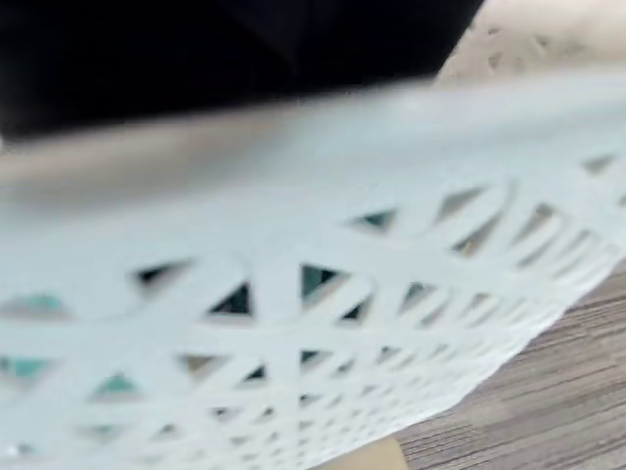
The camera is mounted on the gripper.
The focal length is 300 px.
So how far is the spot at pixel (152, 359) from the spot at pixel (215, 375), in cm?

1.4 centimeters

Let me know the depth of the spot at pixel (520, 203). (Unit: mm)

70 millimeters

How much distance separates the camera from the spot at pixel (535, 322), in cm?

9.9 centimeters

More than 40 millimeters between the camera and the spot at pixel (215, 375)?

Yes

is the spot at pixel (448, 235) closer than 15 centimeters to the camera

Yes

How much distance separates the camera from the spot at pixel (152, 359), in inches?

2.2 inches

